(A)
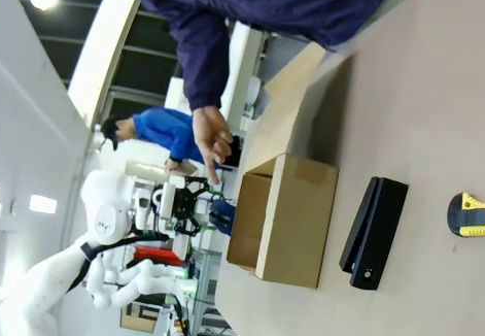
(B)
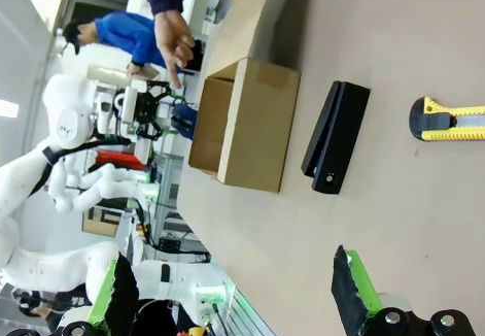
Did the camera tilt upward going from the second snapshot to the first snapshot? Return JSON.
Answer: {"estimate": "yes"}
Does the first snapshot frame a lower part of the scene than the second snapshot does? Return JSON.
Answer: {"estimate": "no"}
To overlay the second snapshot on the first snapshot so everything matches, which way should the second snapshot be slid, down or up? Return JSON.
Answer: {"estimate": "down"}
